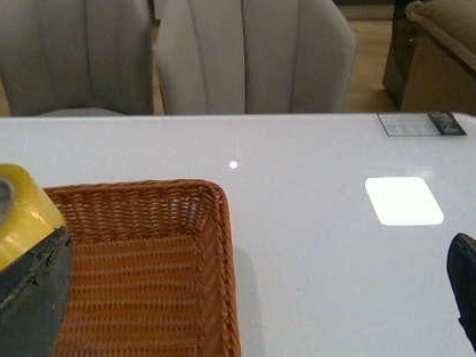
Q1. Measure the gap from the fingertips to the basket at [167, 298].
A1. Approximately 39.6 centimeters.

